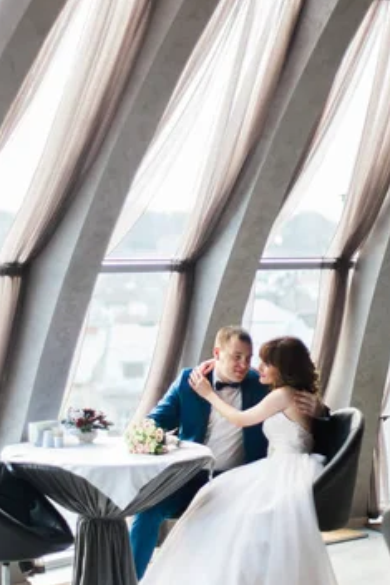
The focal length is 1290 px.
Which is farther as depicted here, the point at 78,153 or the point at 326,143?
the point at 326,143

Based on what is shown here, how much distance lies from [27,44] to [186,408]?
225 cm

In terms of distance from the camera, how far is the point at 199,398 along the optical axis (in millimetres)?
7193

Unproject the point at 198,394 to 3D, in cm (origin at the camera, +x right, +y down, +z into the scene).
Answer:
(2, 57, 717)

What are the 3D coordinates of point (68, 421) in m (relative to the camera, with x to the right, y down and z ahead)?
(-0.68, 0.69, 6.94)

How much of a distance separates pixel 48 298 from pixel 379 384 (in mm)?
3173

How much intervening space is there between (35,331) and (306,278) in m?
2.68

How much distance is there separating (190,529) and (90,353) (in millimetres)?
1711

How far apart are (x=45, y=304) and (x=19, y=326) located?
28cm

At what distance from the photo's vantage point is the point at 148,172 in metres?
7.71

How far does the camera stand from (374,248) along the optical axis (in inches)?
373

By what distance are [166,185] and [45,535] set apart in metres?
2.72

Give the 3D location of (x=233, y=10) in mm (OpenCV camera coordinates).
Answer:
(233, -1716, 7786)

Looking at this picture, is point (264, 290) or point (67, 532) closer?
point (67, 532)

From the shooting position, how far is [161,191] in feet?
26.3

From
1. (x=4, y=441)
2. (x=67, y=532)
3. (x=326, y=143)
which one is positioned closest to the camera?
(x=67, y=532)

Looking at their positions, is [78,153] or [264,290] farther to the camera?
[264,290]

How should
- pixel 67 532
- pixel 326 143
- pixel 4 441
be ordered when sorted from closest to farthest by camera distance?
pixel 67 532 → pixel 4 441 → pixel 326 143

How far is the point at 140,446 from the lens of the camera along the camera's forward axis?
6.55m

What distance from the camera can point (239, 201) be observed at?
832cm

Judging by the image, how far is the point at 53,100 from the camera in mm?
6972

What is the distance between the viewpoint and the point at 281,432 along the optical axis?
695 centimetres

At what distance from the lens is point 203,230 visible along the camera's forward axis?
8288 mm
